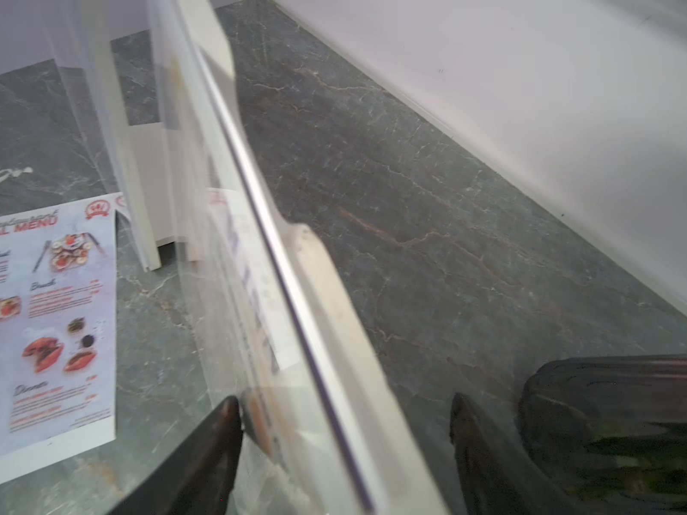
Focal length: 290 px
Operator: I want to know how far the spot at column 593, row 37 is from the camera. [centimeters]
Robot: about 25.9 cm
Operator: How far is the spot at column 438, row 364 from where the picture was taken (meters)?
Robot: about 0.253 m
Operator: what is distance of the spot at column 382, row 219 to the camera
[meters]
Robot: about 0.313 m
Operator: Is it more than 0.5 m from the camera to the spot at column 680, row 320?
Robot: no
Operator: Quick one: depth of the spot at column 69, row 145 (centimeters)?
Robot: about 31.0 cm
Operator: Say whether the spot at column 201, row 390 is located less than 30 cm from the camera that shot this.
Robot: yes
